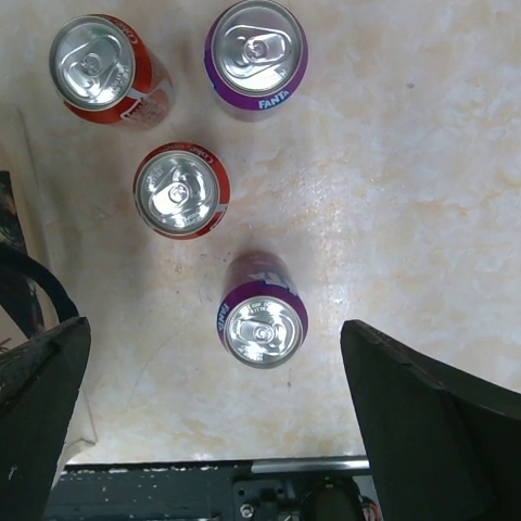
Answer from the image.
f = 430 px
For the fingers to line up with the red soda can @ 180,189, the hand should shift 24 millimeters left.
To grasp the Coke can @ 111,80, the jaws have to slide left.
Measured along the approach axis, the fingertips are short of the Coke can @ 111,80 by 171 millimeters.
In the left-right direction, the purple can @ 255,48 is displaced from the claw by 22 millimeters right.
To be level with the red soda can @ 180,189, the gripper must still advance 129 millimeters.
